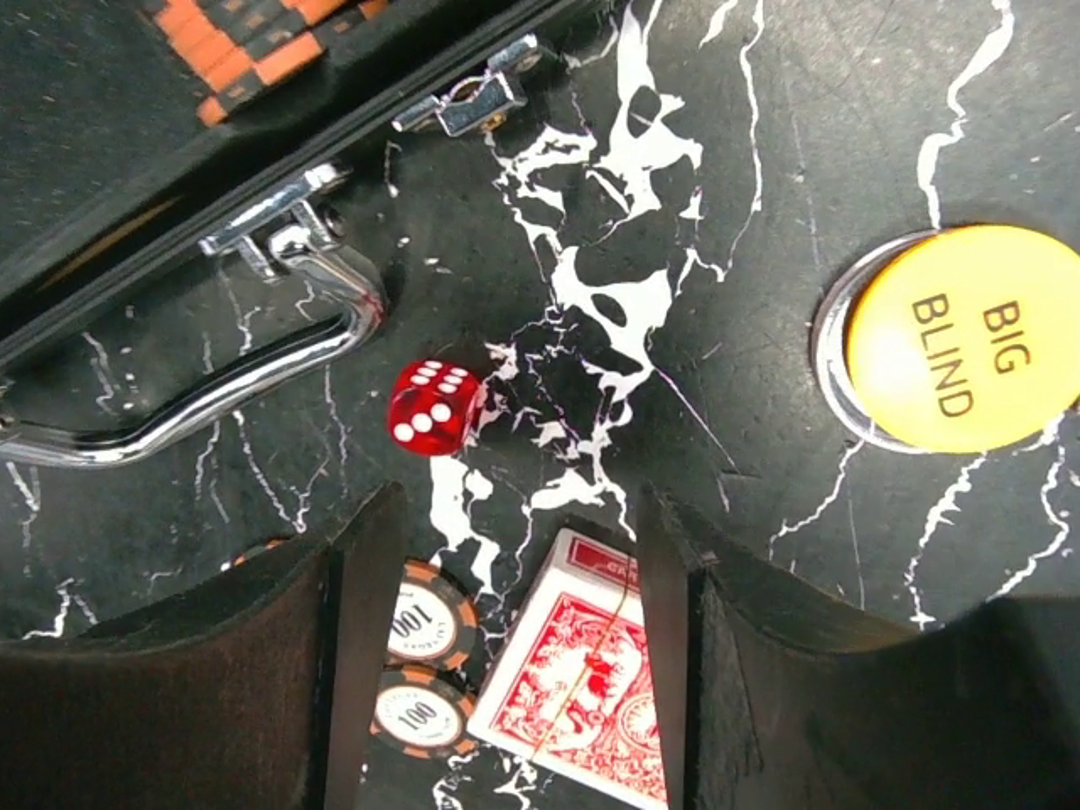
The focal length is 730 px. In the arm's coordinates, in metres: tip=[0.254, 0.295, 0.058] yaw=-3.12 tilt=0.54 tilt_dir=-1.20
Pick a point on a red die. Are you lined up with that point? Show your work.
Red die: at (436, 400)
Going straight down, the gripper lands at: (551, 429)
Gap right in the image ~ -0.023 m
Gap up in the image ~ 0.012 m
Image right, in the arm's axes = (cos(yaw), sin(yaw)) = (cos(-3.12), sin(-3.12)) = (-1.000, -0.022)
Image up, in the arm's axes = (-sin(yaw), cos(yaw)) = (0.022, -1.000)
Move = gap right * image right + gap up * image up = -0.023 * (-1.000, -0.022) + 0.012 * (0.022, -1.000) = (0.023, -0.011) m
New position = tip + move = (0.254, 0.295) + (0.023, -0.011) = (0.277, 0.284) m
Length of the move = sqrt(0.023**2 + (-0.011)**2) = 0.025 m
Lined up (within 0.02 m)? 0.025 >= 0.02, so no
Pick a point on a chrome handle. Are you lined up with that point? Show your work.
Chrome handle: at (9, 439)
Going straight down, the gripper lands at: (551, 429)
Gap right in the image ~ -0.127 m
Gap up in the image ~ 0.002 m
Image right, in the arm's axes = (cos(yaw), sin(yaw)) = (cos(-3.12), sin(-3.12)) = (-1.000, -0.022)
Image up, in the arm's axes = (-sin(yaw), cos(yaw)) = (0.022, -1.000)
Move = gap right * image right + gap up * image up = -0.127 * (-1.000, -0.022) + 0.002 * (0.022, -1.000) = (0.127, 0.001) m
New position = tip + move = (0.254, 0.295) + (0.127, 0.001) = (0.381, 0.296) m
Length of the move = sqrt(0.127**2 + 0.001**2) = 0.127 m
Lined up (within 0.02 m)? 0.127 >= 0.02, so no
